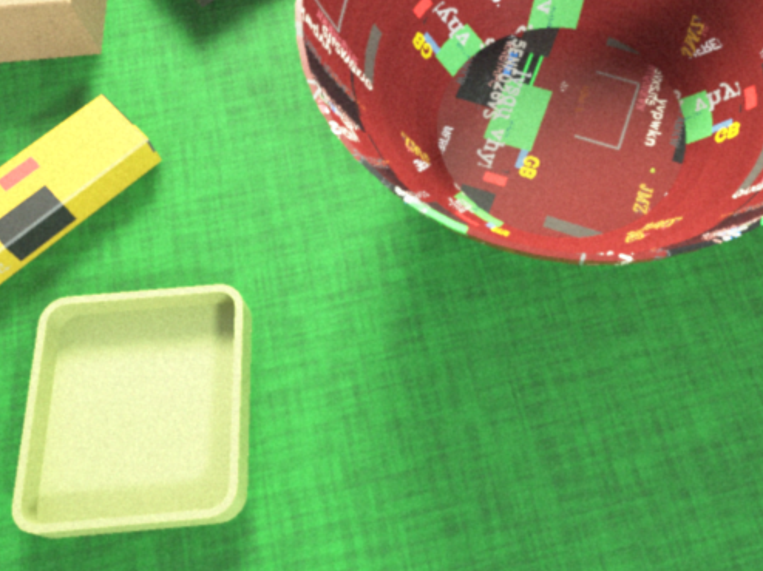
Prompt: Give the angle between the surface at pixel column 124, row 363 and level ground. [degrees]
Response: 0 degrees

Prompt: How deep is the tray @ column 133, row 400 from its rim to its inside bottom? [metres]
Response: 0.011 m

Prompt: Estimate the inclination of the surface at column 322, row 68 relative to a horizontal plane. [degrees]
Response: 70 degrees

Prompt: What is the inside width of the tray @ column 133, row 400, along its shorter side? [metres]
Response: 0.064 m

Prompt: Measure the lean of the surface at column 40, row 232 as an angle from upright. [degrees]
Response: 1 degree

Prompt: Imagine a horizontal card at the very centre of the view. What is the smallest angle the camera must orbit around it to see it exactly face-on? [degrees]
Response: 22 degrees

